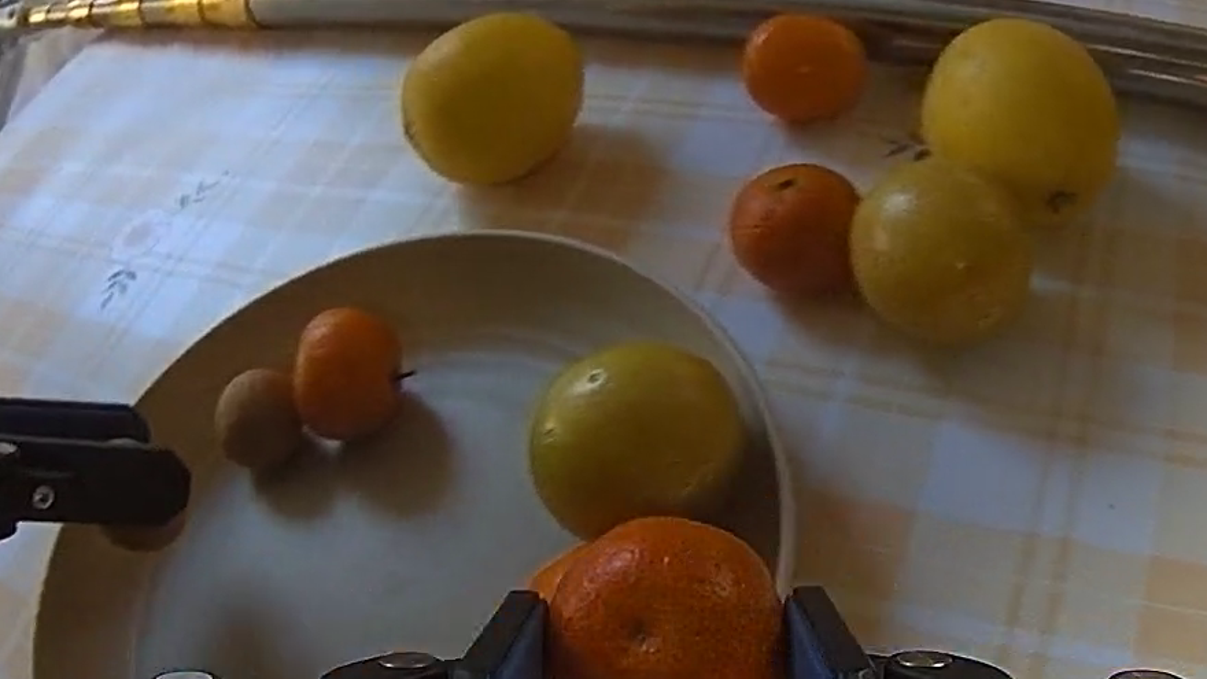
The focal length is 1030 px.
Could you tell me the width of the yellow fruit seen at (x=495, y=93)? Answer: Edge to edge, the yellow fruit seen at (x=495, y=93) spans 58 mm.
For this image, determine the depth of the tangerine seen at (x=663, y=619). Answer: The range from the camera to the tangerine seen at (x=663, y=619) is 129 mm.
